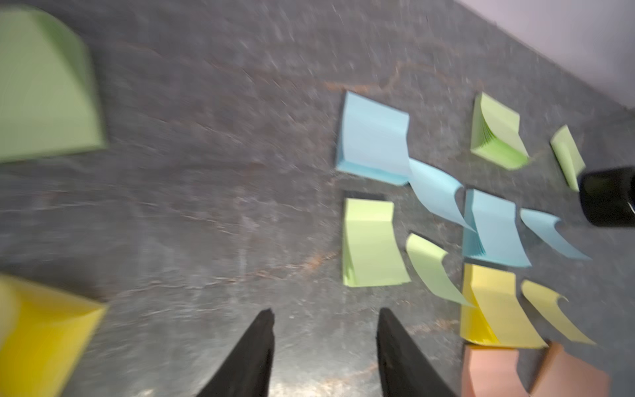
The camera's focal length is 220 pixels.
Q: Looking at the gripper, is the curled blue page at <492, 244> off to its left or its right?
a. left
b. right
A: b
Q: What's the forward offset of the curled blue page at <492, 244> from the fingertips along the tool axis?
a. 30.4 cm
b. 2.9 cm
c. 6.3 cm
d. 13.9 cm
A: d
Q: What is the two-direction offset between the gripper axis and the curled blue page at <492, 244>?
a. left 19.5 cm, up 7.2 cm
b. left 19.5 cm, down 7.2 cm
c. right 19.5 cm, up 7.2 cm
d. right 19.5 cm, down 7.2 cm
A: d
